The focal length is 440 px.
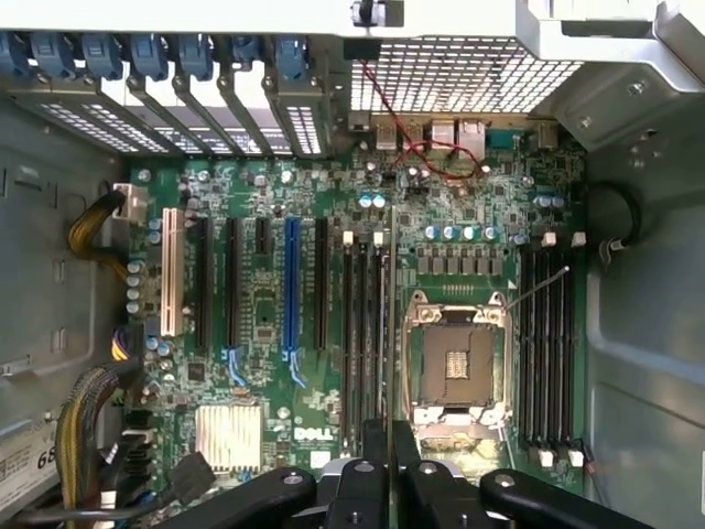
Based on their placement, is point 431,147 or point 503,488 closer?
point 503,488

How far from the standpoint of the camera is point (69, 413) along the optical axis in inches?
8.64

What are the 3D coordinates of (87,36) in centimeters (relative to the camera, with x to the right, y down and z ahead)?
(-11.0, -9.7, 17.9)

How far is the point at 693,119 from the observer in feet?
0.648

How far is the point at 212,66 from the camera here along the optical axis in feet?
0.622

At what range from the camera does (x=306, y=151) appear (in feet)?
0.955

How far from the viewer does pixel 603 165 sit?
285 millimetres

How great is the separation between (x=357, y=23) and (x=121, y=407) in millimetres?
265

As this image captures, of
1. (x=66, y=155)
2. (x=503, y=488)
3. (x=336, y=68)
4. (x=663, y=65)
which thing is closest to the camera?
(x=503, y=488)

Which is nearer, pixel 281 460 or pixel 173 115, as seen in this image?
pixel 173 115

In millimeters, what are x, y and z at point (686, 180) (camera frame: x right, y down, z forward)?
(167, -45, 214)

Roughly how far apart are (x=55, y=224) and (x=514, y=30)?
0.248 metres

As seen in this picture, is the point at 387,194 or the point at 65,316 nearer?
the point at 65,316

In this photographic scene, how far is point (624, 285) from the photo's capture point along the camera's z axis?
0.890 feet

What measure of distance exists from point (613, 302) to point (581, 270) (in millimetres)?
33

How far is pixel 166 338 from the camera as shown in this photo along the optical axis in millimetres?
305

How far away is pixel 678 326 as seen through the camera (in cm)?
22.1

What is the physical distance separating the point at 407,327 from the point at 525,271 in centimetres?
9.2

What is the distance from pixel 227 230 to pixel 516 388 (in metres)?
0.231

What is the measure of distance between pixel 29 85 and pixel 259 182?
139 mm

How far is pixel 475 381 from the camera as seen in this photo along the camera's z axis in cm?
30.5

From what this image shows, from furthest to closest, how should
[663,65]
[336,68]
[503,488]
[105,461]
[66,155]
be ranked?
[105,461]
[66,155]
[336,68]
[663,65]
[503,488]

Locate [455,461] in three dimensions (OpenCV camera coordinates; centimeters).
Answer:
(7.4, 13.6, 30.5)
